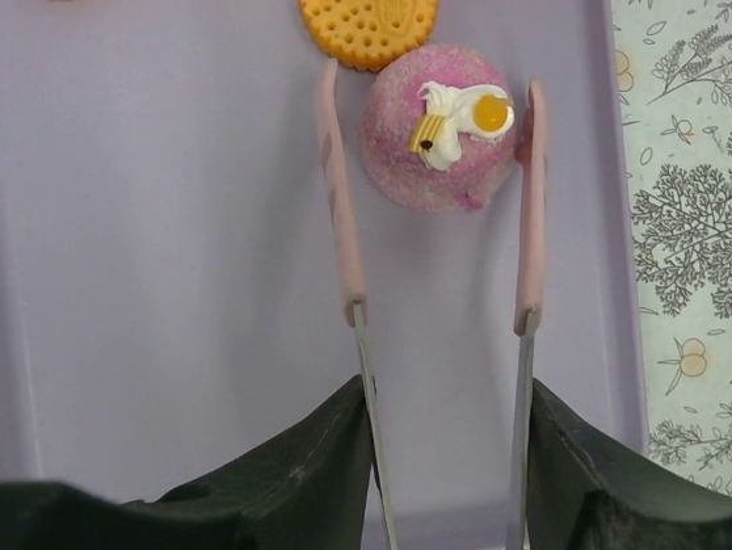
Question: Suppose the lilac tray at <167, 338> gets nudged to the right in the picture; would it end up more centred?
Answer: Yes.

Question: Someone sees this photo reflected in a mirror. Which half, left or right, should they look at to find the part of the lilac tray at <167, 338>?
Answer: Right.

